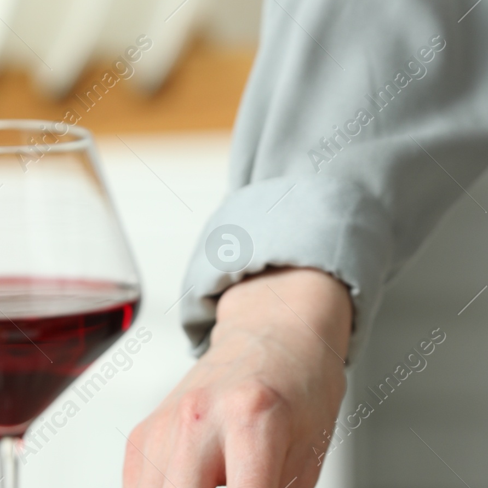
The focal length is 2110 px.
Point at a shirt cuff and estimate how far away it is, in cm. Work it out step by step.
Position in the image: (291, 241)
Edge pixels: (188, 268), (388, 225)
Apparent size = sqrt((388 - 188)^2 + (268 - 225)^2) = 205 px
Actual size: about 9.8 cm
Distance from the camera = focal length * actual size / apparent size = 2110 * 9.8 / 205 = 100.9 cm
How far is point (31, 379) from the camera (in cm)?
102.2
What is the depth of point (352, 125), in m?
1.063
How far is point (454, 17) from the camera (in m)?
1.127
